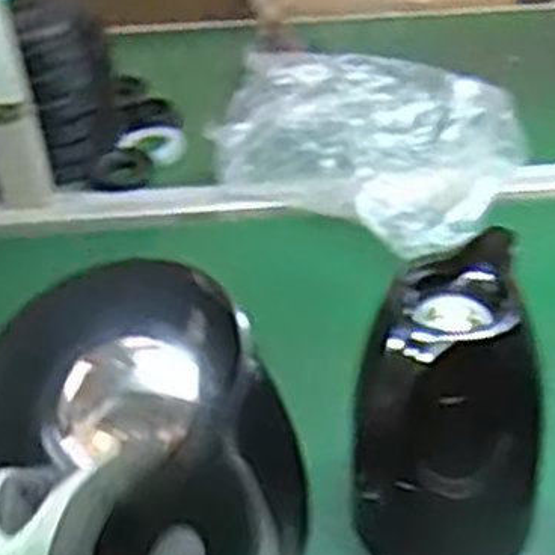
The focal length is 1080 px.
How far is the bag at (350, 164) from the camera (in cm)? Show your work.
Endpoints: (244, 57), (526, 162)
Actual span ≈ 27.8 cm
Span in pixels = √((526 - 244)² + (162 - 57)²) = 301 px
Depth = focal length · actual span / span in pixels = 1080 · 27.8 / 301 = 99.7 cm
